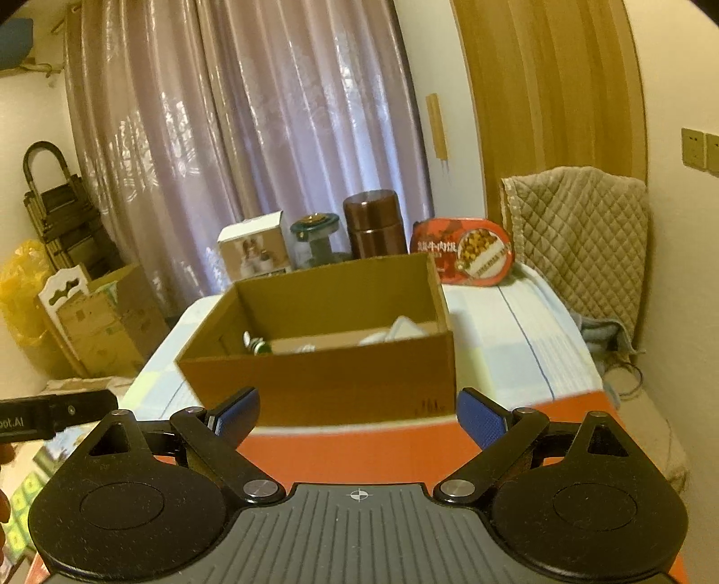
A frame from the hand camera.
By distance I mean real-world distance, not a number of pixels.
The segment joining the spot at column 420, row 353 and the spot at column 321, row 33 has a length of 145.5 cm.
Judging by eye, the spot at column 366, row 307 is 55.0 cm from the camera.
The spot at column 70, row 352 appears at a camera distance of 108.1 cm.
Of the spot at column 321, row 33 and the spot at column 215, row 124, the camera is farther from the spot at column 215, row 124.
